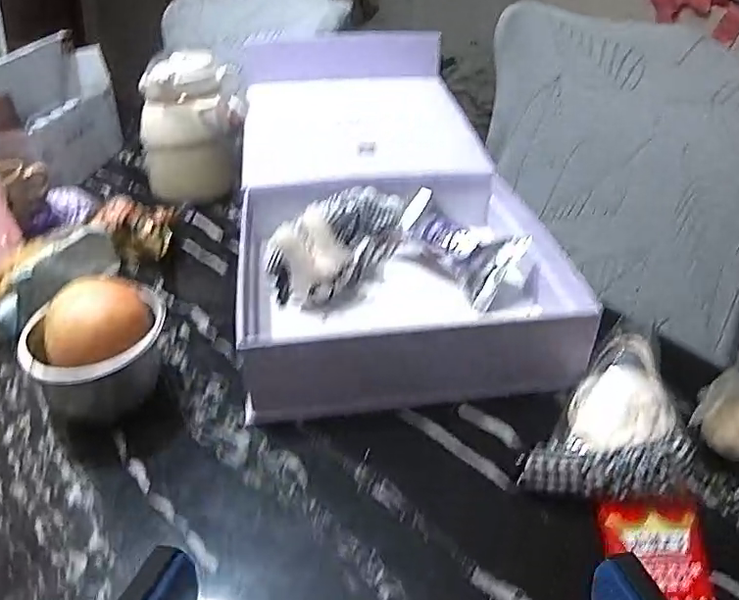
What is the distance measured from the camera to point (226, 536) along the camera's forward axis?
28.9 centimetres

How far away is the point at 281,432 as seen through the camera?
0.351 metres

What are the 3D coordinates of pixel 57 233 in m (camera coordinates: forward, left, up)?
(0.462, 0.264, 0.064)

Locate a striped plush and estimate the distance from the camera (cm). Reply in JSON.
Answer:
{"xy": [328, 255], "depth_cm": 43.8}

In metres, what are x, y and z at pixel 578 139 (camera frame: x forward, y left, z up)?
(0.694, -0.253, 0.204)

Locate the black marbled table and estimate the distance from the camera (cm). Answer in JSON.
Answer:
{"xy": [392, 515], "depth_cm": 30.1}

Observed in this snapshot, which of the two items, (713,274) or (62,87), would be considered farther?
(62,87)

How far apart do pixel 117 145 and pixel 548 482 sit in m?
0.736

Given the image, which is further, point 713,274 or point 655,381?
point 713,274

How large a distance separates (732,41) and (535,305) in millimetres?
1320

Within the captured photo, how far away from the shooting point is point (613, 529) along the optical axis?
0.914 feet

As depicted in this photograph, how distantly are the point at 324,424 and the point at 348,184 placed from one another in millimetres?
239

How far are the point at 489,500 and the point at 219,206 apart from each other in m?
0.435

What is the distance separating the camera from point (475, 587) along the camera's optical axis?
0.862 ft

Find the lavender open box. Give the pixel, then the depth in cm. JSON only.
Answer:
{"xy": [421, 368], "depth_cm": 35.5}

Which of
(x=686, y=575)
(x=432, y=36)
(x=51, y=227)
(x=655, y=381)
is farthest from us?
(x=432, y=36)

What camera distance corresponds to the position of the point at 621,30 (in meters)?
0.674

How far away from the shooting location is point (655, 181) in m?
0.638

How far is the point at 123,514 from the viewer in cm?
29.8

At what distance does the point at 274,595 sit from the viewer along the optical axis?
0.853 ft
